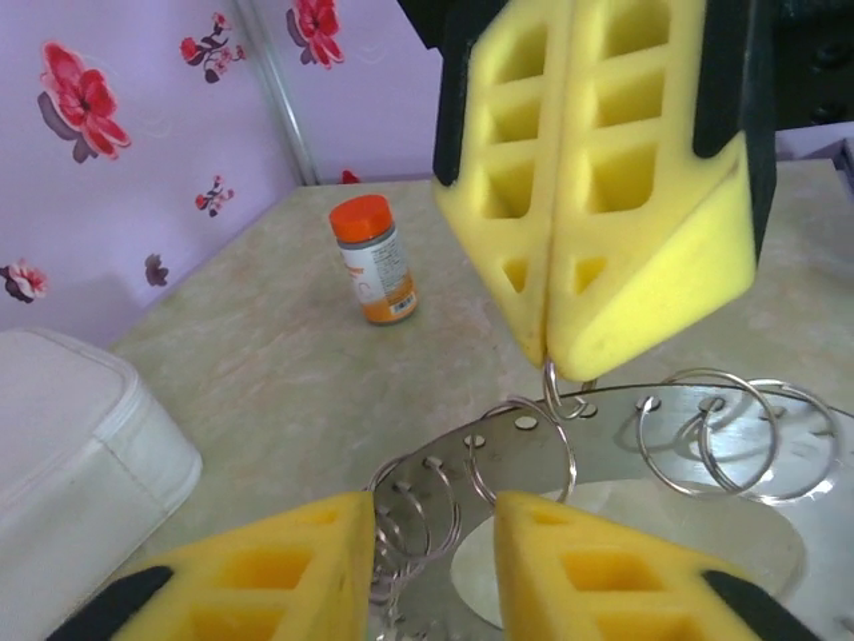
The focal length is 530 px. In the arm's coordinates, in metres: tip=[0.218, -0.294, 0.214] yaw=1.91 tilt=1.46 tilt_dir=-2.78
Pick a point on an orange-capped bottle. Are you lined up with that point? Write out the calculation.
Orange-capped bottle: pixel (375, 261)
Where the gripper would land if lowered vertically: below the image
Error right in the image ~ -0.082 m
Error up in the image ~ 0.329 m
Image right, in the arm's axes = (cos(yaw), sin(yaw)) = (cos(1.91), sin(1.91)) = (-0.333, 0.943)
Image up, in the arm's axes = (-sin(yaw), cos(yaw)) = (-0.943, -0.333)
Move = error right * image right + error up * image up = -0.082 * (-0.333, 0.943) + 0.329 * (-0.943, -0.333) = (-0.283, -0.187) m
Target = tip + move = (0.218, -0.294) + (-0.283, -0.187) = (-0.065, -0.481) m
Length of the move = sqrt((-0.283)**2 + (-0.187)**2) = 0.339 m
Lined up (within 0.02 m)? 0.339 >= 0.02, so no
